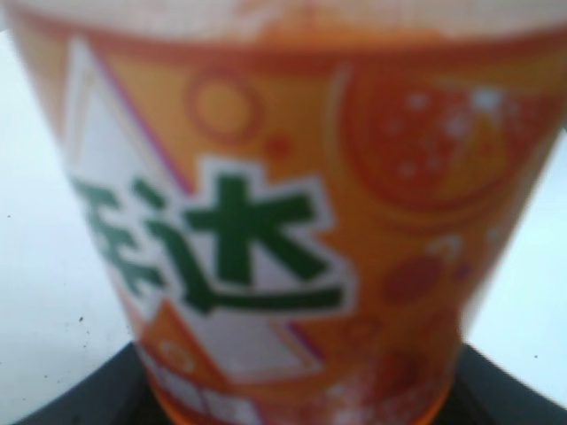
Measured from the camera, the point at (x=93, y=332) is 18.8 cm away.
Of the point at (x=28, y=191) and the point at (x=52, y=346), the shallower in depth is the point at (x=52, y=346).
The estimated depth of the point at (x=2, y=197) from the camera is 24.7 cm.
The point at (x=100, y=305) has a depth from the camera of 19.9 cm.
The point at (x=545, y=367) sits 17.9 cm from the camera.
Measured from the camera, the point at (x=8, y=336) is 18.2 cm away.
